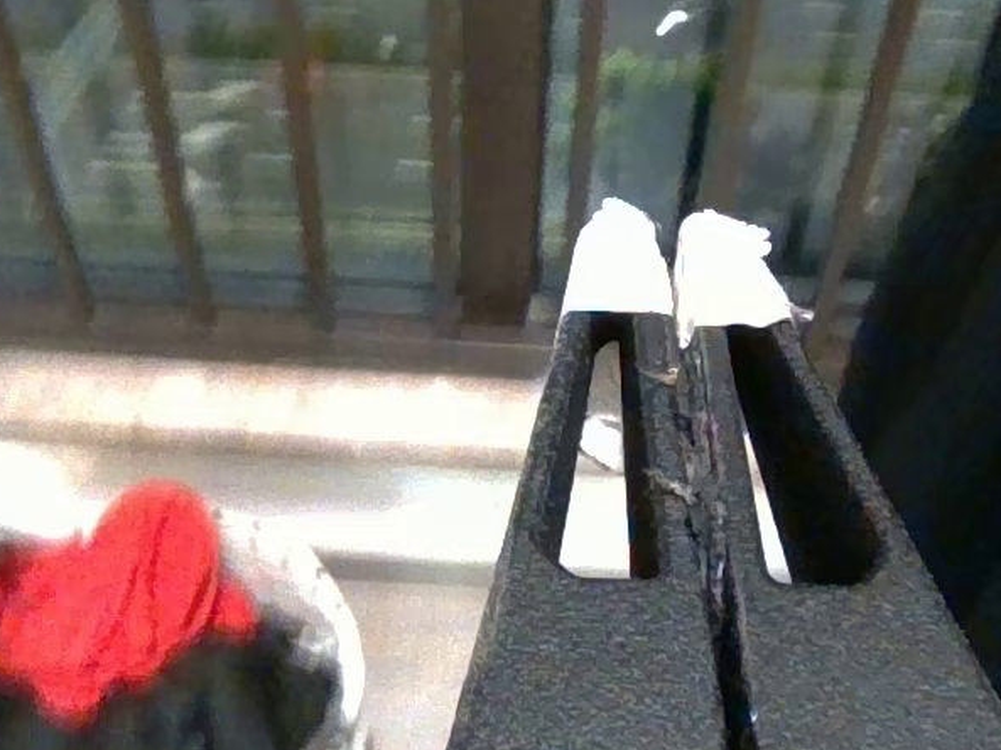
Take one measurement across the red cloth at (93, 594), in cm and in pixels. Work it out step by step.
True size ≈ 12.4 cm
Endpoints: (69, 541), (136, 685)
Size in pixels = √((136 - 69)² + (685 - 541)²) = 159 px
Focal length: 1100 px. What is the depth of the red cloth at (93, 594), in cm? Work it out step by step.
Distance from the camera = focal length × true size / size in pixels = 1100 × 12.4 / 159 = 85.8 cm
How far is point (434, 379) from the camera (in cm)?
114.7
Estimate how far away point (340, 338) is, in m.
1.152
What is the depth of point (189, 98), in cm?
102.7
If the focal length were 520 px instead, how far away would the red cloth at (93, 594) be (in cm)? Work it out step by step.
Distance from the camera = focal length × true size / size in pixels = 520 × 12.4 / 159 = 40.6 cm
